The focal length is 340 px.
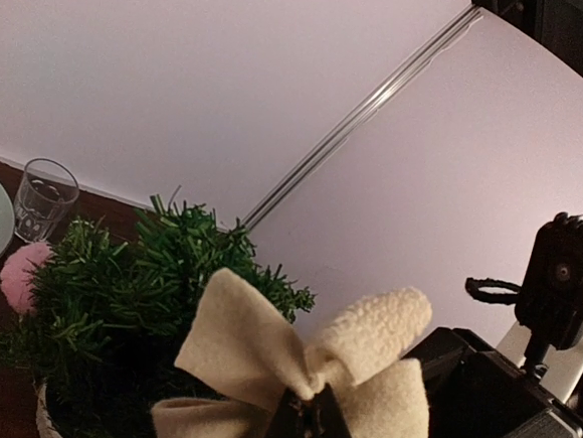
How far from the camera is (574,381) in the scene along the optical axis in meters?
0.139

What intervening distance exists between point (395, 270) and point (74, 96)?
70.6cm

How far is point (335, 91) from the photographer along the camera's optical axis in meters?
0.761

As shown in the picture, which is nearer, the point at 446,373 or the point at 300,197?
the point at 446,373

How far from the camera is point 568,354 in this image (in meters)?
0.147

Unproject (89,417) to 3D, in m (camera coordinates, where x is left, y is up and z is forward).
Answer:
(0.103, -0.099, 0.130)

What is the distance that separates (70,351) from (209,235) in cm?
9.6

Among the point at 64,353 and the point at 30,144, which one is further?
the point at 30,144

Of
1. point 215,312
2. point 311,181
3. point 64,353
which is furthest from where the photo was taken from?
point 311,181

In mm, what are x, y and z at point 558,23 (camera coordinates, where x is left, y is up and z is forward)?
(-1989, 1485, 1694)

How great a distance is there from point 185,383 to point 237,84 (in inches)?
22.49

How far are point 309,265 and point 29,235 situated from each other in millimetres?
622

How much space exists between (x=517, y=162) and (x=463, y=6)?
0.499 metres

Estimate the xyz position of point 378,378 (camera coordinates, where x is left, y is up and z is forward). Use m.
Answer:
(-0.023, -0.043, 0.082)

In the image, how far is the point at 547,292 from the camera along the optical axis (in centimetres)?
12.0

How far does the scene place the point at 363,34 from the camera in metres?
0.671

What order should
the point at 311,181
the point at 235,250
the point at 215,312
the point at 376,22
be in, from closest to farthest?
the point at 215,312 < the point at 235,250 < the point at 376,22 < the point at 311,181

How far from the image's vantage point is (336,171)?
0.859m

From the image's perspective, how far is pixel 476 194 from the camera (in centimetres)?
65.5

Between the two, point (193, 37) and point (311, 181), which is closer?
point (193, 37)

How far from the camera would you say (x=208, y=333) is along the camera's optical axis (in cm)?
9.4

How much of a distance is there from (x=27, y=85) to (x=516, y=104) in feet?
3.161

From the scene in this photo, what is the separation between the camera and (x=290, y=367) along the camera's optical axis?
0.279 ft
